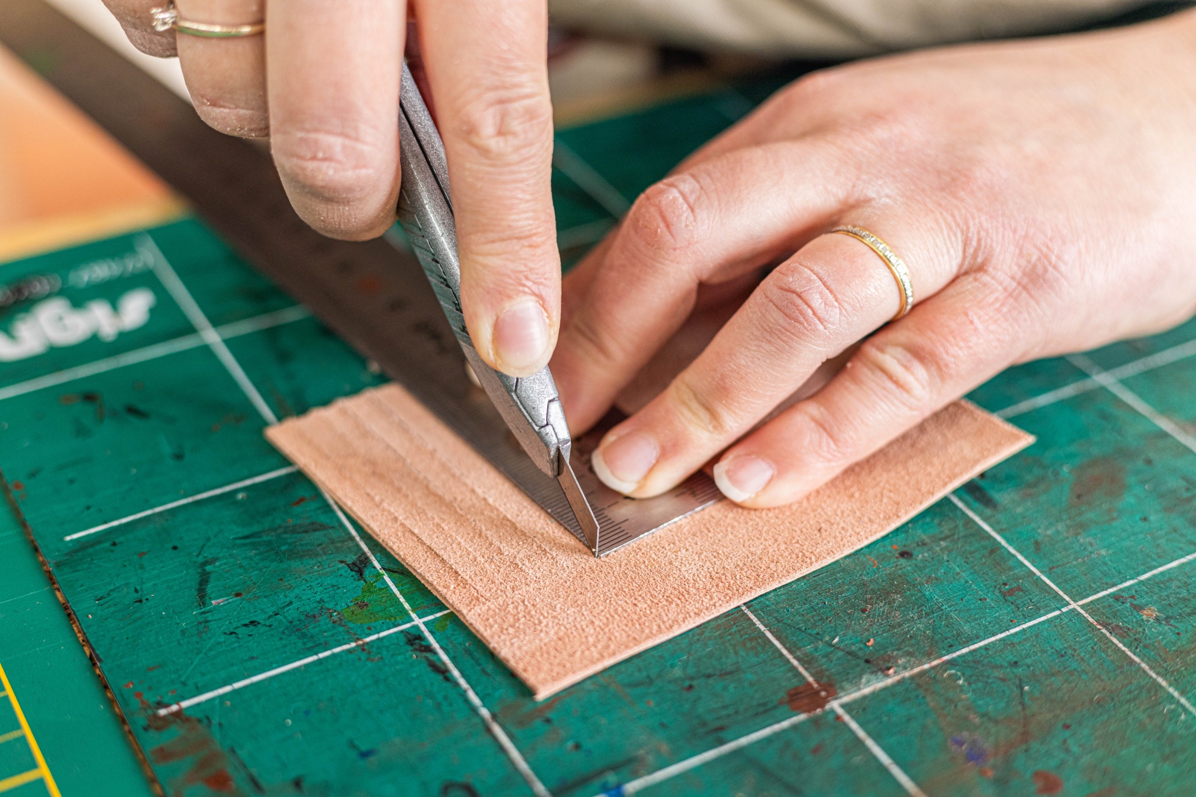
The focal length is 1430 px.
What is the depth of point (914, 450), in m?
0.26
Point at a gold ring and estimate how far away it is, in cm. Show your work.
Position in the image: (889, 262)
Edge pixels: (850, 226), (913, 305)
Size in the image = sqrt((913 - 850)^2 + (305 - 226)^2) = 101 px
Physical size ≈ 1.8 cm
Distance from the camera = focal length * physical size / size in the image = 1430 * 1.8 / 101 = 25.5 cm
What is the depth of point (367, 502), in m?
0.25
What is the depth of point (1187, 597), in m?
0.23
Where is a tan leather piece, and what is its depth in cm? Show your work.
Position in the image: (632, 582)
Edge pixels: (267, 432), (1026, 444)
Size in the image = sqrt((1026 - 267)^2 + (444 - 432)^2) = 759 px
Physical size ≈ 12.9 cm
Distance from the camera = focal length * physical size / size in the image = 1430 * 12.9 / 759 = 24.3 cm
